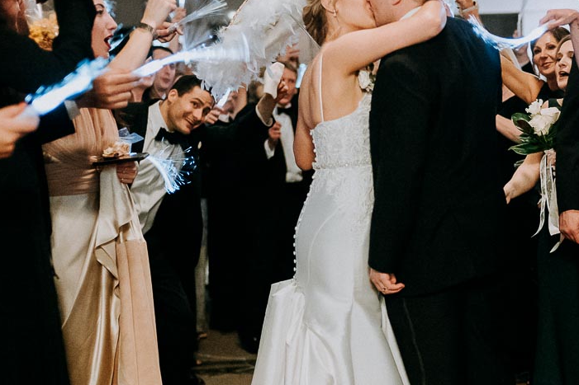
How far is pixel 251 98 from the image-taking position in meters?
7.88

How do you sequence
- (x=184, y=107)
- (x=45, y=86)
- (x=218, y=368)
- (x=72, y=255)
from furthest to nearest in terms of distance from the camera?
(x=218, y=368)
(x=184, y=107)
(x=72, y=255)
(x=45, y=86)

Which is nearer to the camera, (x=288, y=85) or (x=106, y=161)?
(x=106, y=161)

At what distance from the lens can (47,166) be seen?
3560 mm

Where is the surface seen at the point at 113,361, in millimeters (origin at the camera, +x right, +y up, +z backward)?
(-622, -605, -3565)

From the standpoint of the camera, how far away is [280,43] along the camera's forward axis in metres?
4.36

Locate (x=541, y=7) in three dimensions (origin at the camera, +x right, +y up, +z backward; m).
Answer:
(3.76, 2.79, -14.43)

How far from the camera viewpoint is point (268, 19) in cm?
423

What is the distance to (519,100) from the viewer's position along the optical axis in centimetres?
592

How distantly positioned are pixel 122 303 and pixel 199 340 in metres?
4.47

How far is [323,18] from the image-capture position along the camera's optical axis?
3834 millimetres

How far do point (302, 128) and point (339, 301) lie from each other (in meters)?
0.71

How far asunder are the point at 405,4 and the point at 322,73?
0.40 metres

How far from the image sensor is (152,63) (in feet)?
8.26

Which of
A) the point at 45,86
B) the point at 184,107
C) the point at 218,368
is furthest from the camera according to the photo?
the point at 218,368

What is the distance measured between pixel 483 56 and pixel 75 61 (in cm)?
169

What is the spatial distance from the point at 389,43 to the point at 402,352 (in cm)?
113

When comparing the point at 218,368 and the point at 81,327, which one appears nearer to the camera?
the point at 81,327

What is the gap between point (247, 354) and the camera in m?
7.37

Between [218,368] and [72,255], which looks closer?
[72,255]

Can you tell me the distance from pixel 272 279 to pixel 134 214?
3795 millimetres

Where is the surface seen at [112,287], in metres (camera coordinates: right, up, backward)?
(-0.63, -0.34, -3.58)

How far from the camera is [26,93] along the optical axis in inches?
96.6
